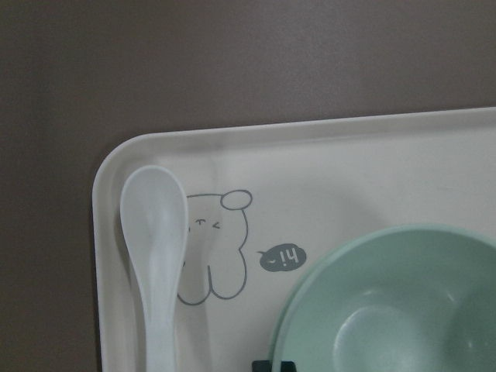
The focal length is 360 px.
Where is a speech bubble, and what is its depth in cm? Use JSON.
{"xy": [279, 258], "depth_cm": 21.6}
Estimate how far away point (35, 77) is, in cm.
21.6
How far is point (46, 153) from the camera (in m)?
0.210
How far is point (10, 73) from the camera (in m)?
0.215
